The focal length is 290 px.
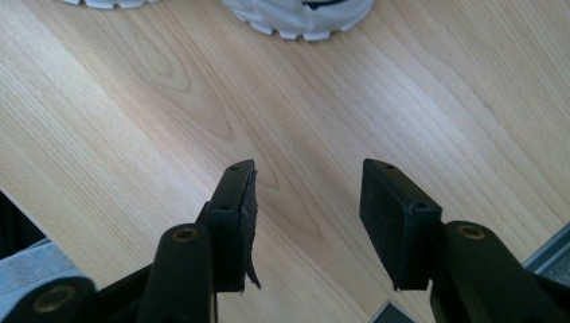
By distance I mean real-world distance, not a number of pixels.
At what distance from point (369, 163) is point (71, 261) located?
180 mm

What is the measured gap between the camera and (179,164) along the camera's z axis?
0.559ft

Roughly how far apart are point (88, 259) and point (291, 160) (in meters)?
0.132

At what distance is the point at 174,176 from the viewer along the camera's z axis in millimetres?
171

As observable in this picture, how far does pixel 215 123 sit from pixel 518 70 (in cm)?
18.7

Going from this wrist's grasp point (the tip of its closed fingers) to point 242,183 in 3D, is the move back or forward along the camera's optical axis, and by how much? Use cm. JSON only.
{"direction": "back", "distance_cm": 2.4}

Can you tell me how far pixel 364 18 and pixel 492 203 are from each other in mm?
139

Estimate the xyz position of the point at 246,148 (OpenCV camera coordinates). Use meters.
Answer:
(-0.022, -0.007, 0.172)

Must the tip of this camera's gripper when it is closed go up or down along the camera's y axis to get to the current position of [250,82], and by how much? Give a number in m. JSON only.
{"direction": "up", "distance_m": 0.052}

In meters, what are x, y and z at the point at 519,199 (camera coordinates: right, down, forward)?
(0.148, 0.024, 0.183)

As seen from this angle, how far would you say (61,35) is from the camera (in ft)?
0.537

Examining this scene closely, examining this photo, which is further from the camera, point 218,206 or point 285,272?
point 285,272

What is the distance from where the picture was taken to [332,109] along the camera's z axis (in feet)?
0.570

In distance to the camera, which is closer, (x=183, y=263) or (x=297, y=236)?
(x=183, y=263)

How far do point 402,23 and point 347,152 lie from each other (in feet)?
0.275

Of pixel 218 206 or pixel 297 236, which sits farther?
pixel 297 236

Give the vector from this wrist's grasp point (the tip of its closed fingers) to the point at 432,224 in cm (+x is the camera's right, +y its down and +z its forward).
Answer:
(2.8, 0.9, -4.0)

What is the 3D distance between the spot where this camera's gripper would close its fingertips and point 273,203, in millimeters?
67

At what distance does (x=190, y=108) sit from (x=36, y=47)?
0.091 m

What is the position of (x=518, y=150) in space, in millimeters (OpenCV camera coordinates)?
(146, -7, 181)

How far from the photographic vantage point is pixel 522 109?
0.180m

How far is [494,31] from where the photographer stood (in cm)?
17.7

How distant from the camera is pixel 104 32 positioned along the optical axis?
0.165 m

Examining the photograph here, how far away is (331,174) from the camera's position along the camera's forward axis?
17.6 cm

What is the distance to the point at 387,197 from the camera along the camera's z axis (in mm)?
83
